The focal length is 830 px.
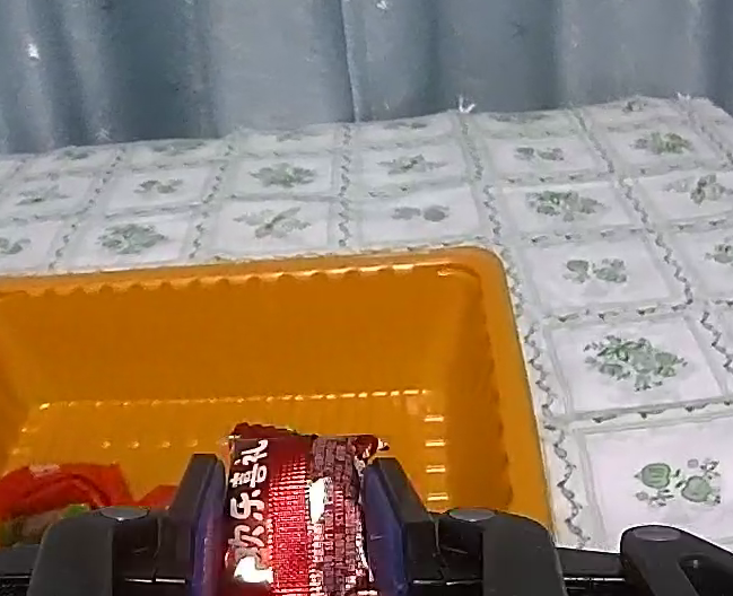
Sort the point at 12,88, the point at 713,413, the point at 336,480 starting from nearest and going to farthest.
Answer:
the point at 336,480 → the point at 713,413 → the point at 12,88

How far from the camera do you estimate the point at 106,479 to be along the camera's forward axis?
1.202 ft

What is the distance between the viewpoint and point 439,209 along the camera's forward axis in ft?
1.889

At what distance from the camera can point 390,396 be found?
41.1cm

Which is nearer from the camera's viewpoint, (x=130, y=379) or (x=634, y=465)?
(x=634, y=465)

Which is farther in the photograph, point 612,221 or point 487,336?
point 612,221

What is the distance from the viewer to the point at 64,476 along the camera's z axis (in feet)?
1.140

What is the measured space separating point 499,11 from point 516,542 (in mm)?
726

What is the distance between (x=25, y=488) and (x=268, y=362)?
132 millimetres

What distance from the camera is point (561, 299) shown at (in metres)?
0.475

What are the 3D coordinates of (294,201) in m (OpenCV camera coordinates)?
(-0.052, -0.069, 0.603)

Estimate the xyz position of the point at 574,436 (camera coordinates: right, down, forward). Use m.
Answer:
(0.097, 0.064, 0.384)

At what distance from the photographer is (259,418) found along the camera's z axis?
0.406 meters

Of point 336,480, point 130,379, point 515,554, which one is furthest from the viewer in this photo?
point 130,379

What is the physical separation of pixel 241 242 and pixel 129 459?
20.8 centimetres

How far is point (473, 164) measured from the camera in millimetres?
636

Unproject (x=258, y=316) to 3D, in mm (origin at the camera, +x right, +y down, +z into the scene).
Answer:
(-51, 9, 400)

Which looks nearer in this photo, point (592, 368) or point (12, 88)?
point (592, 368)

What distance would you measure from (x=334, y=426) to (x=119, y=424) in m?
0.110

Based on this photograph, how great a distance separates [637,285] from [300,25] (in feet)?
1.258

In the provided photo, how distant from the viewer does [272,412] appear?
1.345 ft

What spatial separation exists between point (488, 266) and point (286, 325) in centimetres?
9.9

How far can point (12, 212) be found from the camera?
2.069 feet
